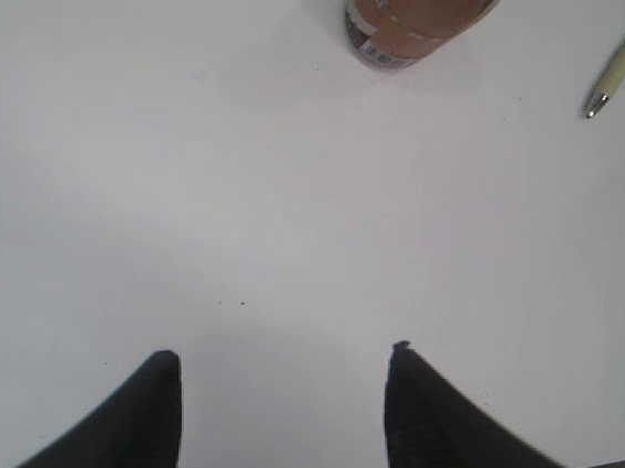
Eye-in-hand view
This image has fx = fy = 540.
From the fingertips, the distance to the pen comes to 13in.
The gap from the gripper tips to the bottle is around 8in.
